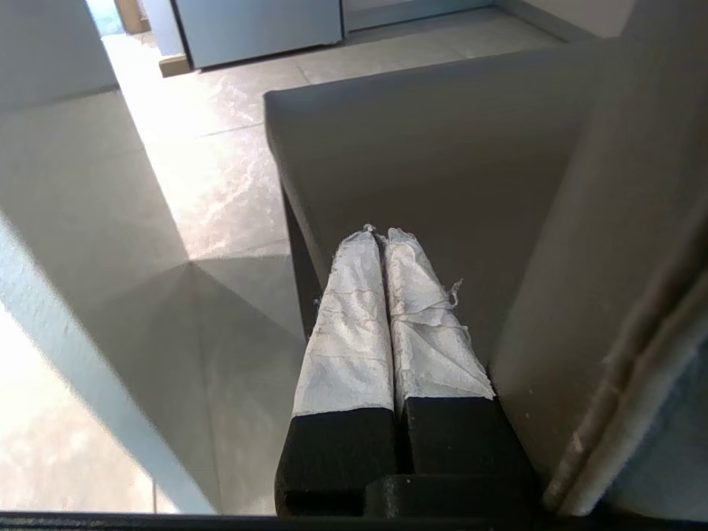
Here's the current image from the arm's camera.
Query: Which sits further from the lens, the spot at [258, 79] or the spot at [242, 206]?
Result: spot at [258, 79]
Query: What distance separates the spot at [14, 282] from the camera? Use meters. Roughly is fine. Number only.
Result: 0.3
Query: The spot at [113, 495] — depth? Use meters. Roughly is fine. Number only.
Result: 0.8
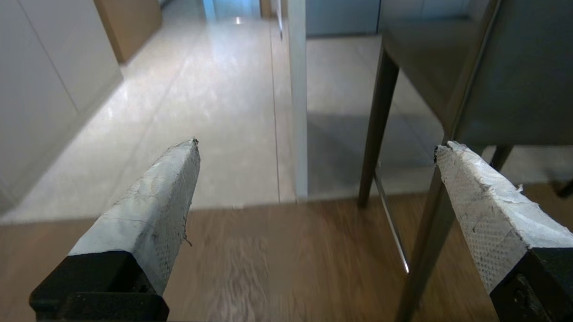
Query: Which sits further from the lens, the spot at [225, 161] or the spot at [250, 317]?
Result: spot at [225, 161]
Query: What distance separates the spot at [354, 133] from the camera? Use meters. Roughly is fine. Number only.
Result: 1.4
Query: The spot at [324, 153] — depth? Use meters. Roughly is fine. Number only.
Result: 1.3
